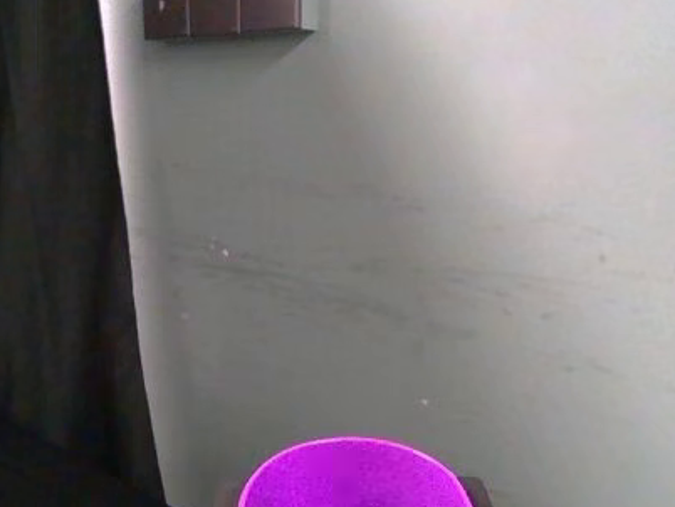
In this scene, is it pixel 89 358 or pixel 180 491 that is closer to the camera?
pixel 89 358

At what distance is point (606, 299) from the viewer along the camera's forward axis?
2.181ft

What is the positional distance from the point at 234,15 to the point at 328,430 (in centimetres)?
55.0

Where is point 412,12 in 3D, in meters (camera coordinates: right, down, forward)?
(0.080, -0.261, 0.723)

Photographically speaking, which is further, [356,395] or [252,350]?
[252,350]

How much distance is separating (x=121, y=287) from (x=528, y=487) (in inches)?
23.26

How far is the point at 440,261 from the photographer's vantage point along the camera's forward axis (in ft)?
2.475

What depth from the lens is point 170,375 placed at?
1046mm

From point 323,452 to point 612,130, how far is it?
569 millimetres

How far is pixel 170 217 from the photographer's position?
3.211 feet

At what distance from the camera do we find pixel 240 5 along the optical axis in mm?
803

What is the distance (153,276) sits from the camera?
1.023 meters

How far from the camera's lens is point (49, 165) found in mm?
919

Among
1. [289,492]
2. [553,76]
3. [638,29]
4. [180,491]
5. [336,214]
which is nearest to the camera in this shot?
[289,492]

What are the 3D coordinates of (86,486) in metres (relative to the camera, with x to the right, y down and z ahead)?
(-0.259, 0.240, 0.664)

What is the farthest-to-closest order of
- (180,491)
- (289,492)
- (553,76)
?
(180,491), (553,76), (289,492)

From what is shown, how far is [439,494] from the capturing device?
152 mm

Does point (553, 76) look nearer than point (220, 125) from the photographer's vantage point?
Yes

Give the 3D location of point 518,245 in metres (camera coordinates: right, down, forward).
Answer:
(0.189, -0.008, 0.704)

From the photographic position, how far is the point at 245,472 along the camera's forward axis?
0.999 metres

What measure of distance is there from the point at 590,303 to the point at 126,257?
60.8 centimetres

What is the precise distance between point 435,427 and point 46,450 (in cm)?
45.3

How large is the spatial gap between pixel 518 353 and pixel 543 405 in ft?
0.202
